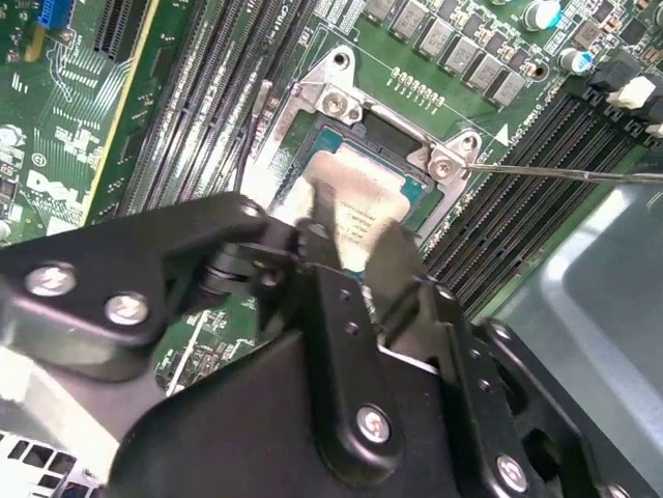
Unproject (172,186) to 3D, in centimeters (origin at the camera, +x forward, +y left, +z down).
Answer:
(16.0, 6.2, -2.4)

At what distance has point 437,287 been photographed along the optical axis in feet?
0.40

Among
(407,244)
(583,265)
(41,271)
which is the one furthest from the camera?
(583,265)

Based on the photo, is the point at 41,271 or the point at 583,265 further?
the point at 583,265

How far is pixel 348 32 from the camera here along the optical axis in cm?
13.7

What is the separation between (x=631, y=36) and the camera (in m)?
0.14

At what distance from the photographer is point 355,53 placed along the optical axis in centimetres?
14.0

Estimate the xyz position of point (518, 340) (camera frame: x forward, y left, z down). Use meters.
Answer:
(0.114, -0.053, 0.026)

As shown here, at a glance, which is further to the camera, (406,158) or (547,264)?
(547,264)

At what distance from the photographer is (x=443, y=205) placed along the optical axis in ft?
0.54

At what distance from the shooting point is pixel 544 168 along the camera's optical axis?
15.9cm

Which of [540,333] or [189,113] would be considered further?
[540,333]

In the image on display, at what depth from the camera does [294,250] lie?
107mm

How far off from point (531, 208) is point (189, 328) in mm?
164

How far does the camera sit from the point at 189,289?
0.317 feet

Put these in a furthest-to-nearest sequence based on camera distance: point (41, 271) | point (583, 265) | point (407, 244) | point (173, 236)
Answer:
point (583, 265), point (407, 244), point (173, 236), point (41, 271)

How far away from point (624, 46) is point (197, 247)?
0.512 feet

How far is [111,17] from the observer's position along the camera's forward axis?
126 mm

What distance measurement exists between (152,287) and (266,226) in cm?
4.2

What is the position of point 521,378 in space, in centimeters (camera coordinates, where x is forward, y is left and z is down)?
(10.3, -4.8, 3.3)

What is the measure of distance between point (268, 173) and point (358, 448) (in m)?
0.12

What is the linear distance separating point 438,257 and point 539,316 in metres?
0.05

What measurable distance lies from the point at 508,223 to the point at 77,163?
0.17 meters
